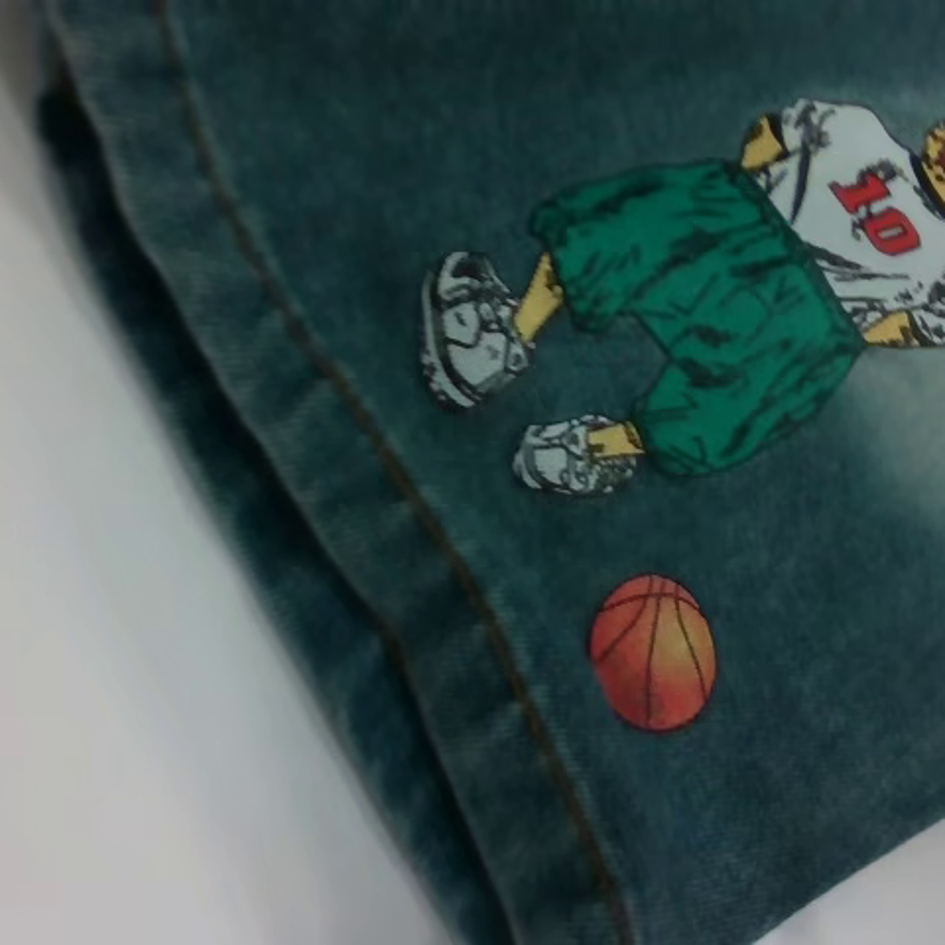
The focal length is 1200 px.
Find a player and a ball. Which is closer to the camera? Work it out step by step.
Player: at (802, 254), depth ≈ 24.5 cm
Ball: at (652, 654), depth ≈ 21.3 cm
Comparison: 21.3 < 24.5
Answer: ball
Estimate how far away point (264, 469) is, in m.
0.188
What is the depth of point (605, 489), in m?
0.216
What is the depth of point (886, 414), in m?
0.249
